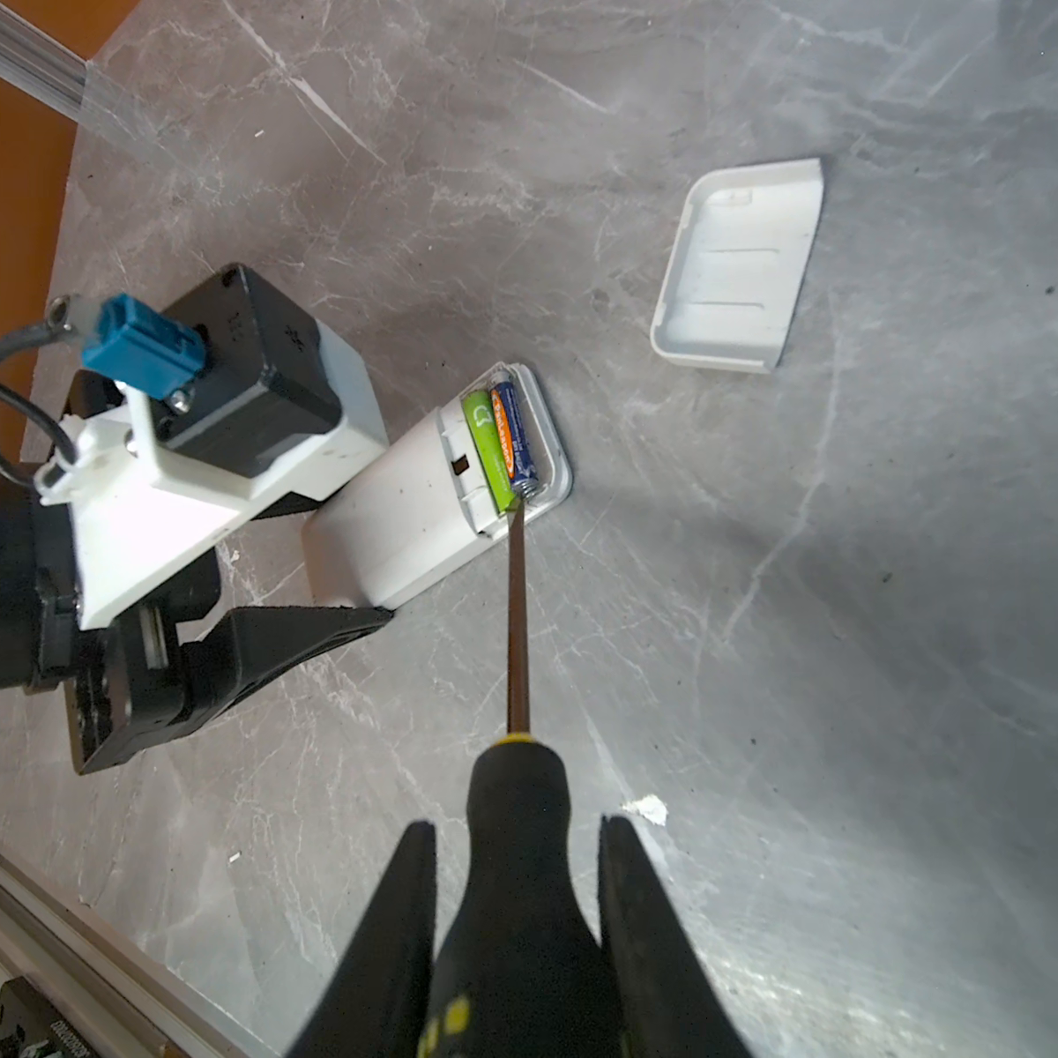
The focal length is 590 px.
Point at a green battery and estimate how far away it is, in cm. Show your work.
Position in the image: (480, 416)
Edges: (473, 391), (505, 511)
Span in the image = sqrt((505 - 473)^2 + (511 - 391)^2) = 124 px
Physical span ≈ 4.3 cm
Distance from the camera = focal length * physical span / span in the image = 590 * 4.3 / 124 = 20.5 cm
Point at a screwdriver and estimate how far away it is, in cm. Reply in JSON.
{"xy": [522, 975], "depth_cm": 6.3}
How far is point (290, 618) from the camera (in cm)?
19.3
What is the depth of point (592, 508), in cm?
20.0
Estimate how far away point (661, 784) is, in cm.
17.3
